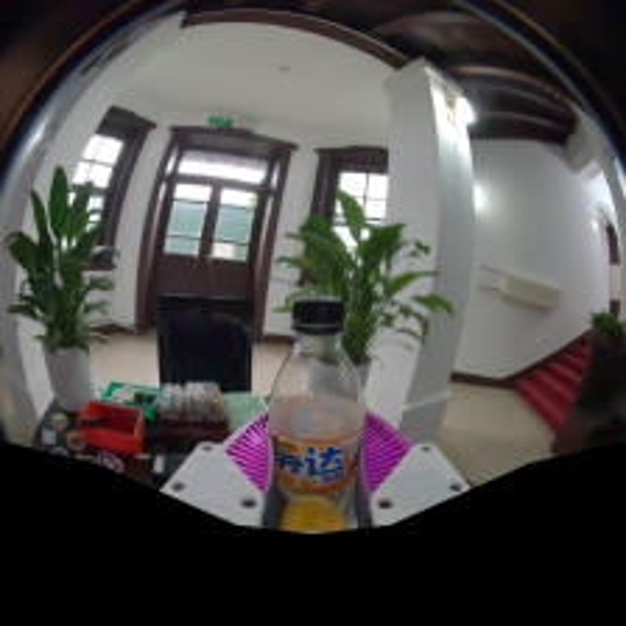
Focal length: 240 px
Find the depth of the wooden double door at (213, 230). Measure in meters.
About 3.29 m.
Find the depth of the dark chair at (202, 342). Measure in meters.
About 0.85 m.
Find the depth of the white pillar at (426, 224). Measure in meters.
About 1.12 m.
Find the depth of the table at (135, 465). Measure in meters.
About 0.26 m.
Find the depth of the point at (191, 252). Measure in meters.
About 3.21 m.
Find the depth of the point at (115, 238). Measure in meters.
About 2.34 m.
